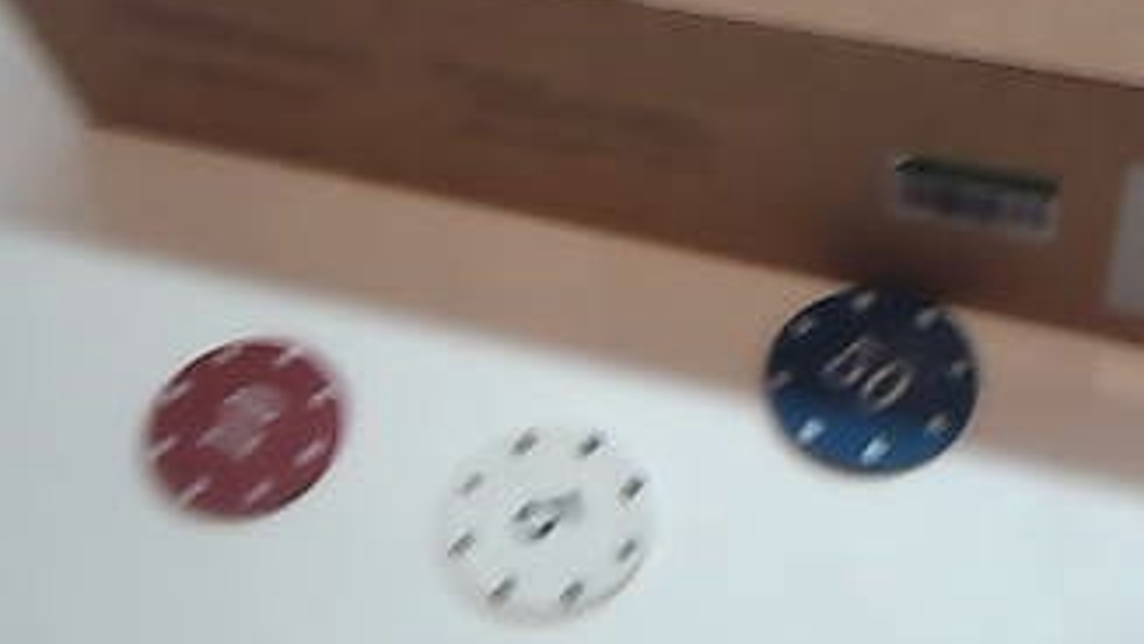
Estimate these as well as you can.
(1) How wide do my fingers need to spread to hold the blue chip at <869, 372>? No need to be exact. Tell me briefly.
Solution: Edge to edge, the blue chip at <869, 372> spans 4 centimeters.
(2) To pick up the white chip at <551, 516>, how wide is it across? No need to be exact. Tell me briefly.
Solution: The physical width of the white chip at <551, 516> comes out to 3 centimeters.
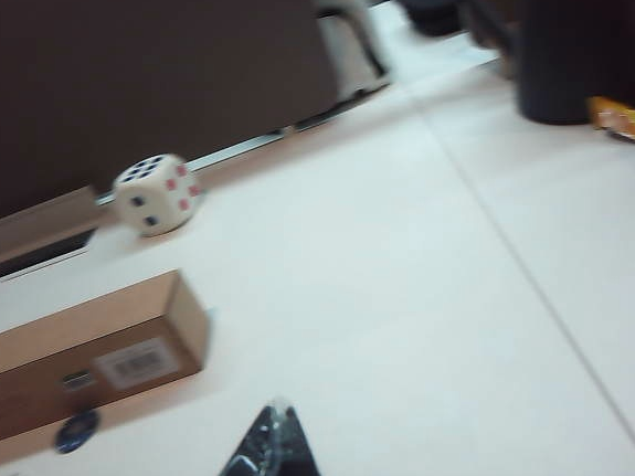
(3) How wide do my fingers need to spread to hold the large die at <156, 192>? No need to be exact. Tell me briefly.
Solution: Edge to edge, the large die at <156, 192> spans 11 centimeters.
